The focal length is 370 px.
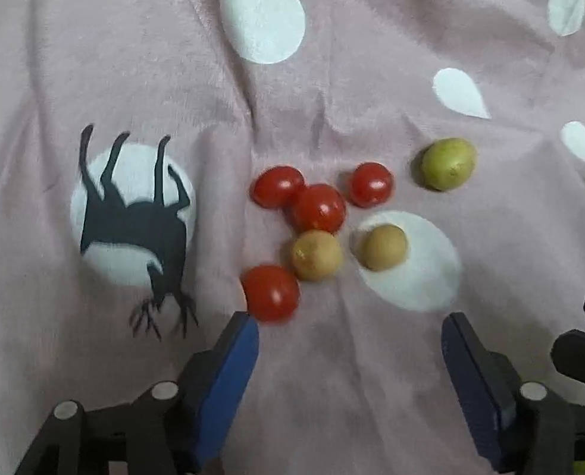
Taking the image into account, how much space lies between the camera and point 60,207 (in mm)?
159

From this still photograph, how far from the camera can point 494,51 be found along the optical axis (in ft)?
0.924

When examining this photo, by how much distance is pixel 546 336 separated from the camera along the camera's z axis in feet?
0.599

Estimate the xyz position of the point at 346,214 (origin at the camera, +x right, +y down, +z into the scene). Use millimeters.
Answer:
(33, -14, 225)

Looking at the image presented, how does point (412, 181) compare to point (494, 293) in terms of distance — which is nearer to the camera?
point (494, 293)

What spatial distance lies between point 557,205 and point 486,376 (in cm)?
23.2

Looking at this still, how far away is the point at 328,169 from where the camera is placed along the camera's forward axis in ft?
0.787

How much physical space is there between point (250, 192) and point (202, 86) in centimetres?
6.9

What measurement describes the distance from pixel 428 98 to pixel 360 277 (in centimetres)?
16.8

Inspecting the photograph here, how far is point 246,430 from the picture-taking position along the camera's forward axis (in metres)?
0.122

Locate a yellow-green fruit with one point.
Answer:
[448,163]

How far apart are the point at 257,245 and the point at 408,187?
0.116 meters

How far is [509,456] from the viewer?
57 millimetres

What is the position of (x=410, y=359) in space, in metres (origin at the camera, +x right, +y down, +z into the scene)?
(0.059, 0.063, 0.173)

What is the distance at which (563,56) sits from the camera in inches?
11.48

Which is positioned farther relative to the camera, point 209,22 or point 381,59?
point 381,59

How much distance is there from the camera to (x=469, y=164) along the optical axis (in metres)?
0.233
